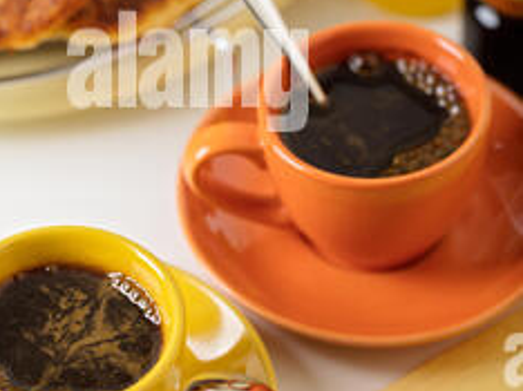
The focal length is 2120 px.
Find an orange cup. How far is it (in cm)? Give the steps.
Position in the image: (340, 197)
Endpoints: (202, 197), (488, 126)
Size in pixels = √((488 − 202)² + (197 − 126)²) = 295 px
Real size ≈ 8.6 cm
Depth = focal length × real size / size in pixels = 2120 × 8.6 / 295 = 61.8 cm
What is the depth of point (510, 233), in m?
0.646
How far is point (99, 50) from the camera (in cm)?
70.8
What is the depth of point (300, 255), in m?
0.646
